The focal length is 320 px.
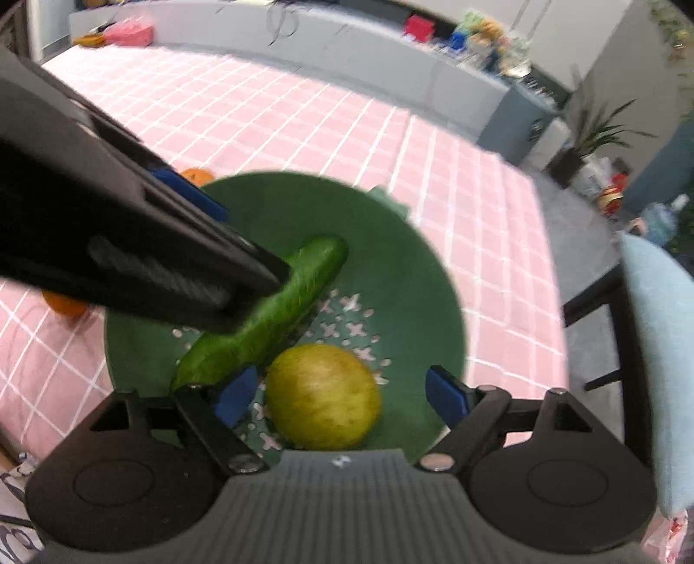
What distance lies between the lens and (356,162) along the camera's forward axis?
1.179ft

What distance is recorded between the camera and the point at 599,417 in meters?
0.754

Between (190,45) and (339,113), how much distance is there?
5.689 ft

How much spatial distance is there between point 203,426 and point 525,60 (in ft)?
6.263

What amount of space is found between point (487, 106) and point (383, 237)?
154.0 centimetres

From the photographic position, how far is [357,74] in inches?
53.60

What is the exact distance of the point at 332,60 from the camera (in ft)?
4.348

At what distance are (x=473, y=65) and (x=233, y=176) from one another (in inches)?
65.60

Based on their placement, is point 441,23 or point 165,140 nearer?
point 165,140

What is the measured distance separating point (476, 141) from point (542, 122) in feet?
1.270

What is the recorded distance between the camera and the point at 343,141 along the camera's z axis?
0.378 m

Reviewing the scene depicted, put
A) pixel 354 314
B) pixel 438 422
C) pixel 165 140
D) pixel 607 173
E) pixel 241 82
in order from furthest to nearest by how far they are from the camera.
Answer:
pixel 607 173 → pixel 241 82 → pixel 165 140 → pixel 354 314 → pixel 438 422

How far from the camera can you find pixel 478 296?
301 mm

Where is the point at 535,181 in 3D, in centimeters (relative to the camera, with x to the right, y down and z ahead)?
(99.2, -57.1, 139.5)

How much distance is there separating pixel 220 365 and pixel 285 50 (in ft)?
5.711

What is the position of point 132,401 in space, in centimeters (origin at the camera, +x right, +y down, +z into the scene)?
(-5.9, 3.0, 7.3)

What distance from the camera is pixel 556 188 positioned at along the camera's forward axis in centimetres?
146.3

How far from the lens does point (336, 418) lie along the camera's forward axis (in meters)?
0.154

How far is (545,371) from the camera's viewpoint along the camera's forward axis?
27.7 centimetres

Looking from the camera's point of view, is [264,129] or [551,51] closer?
[264,129]

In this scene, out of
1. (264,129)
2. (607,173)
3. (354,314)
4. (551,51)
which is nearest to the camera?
(354,314)

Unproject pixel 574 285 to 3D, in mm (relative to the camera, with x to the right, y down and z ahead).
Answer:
(948, -29, 1081)

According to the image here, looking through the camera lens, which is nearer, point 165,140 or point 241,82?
point 165,140
